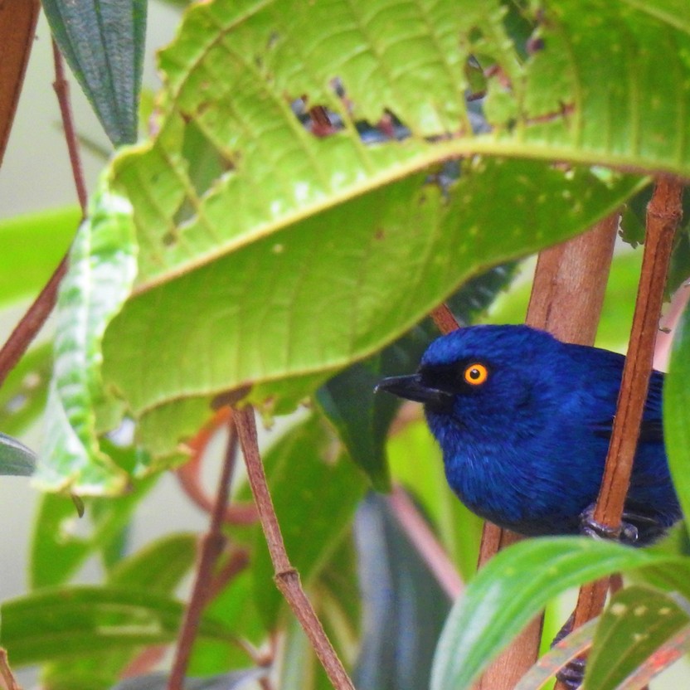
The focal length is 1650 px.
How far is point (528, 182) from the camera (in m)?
0.350
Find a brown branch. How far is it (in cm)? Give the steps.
Location: (634, 372)
Edge pixels: (582, 624), (670, 182)
Apparent size = sqrt((670 - 582)**2 + (624 - 182)**2) = 451 px
Real size ~ 9.5 cm
Distance = focal length * real size / apparent size = 1650 * 9.5 / 451 = 34.8 cm
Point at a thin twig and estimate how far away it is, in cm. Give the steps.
Location: (280, 557)
Edge pixels: (235, 412), (337, 689)
Apparent size = sqrt((337 - 235)**2 + (689 - 412)**2) = 295 px
Real size ~ 6.8 cm
Distance = focal length * real size / apparent size = 1650 * 6.8 / 295 = 38.0 cm
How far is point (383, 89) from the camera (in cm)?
33.9
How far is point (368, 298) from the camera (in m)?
0.346
